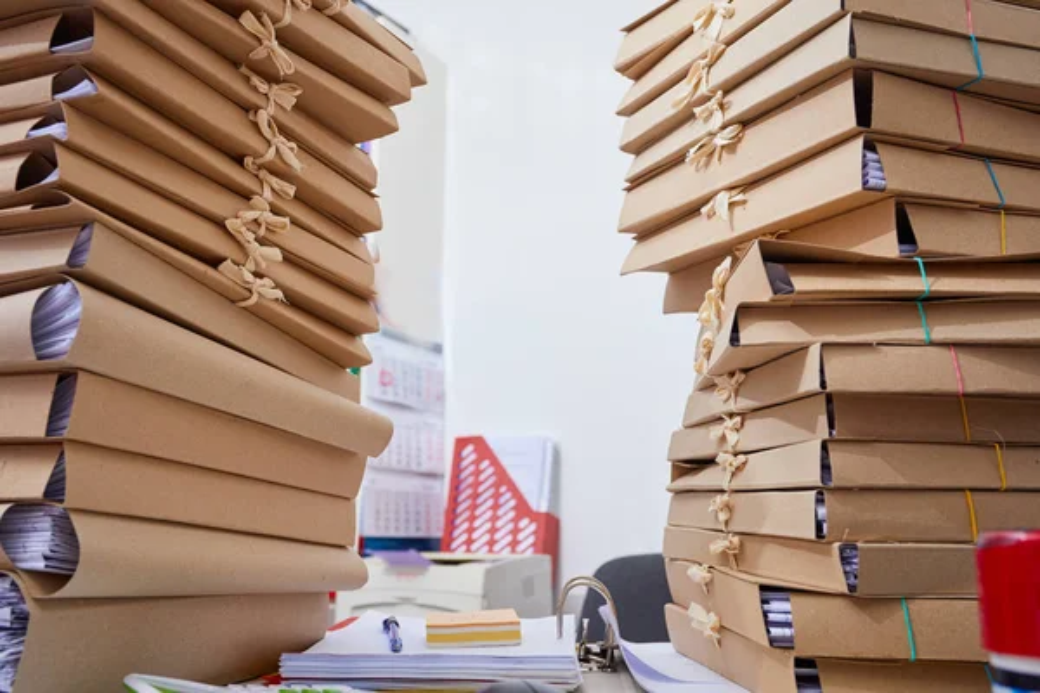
the brown cardboard folder seen at (198, 155) distance from lens: 1092 mm
camera-to-stack of documents seen at (434, 664) distance: 1118 mm
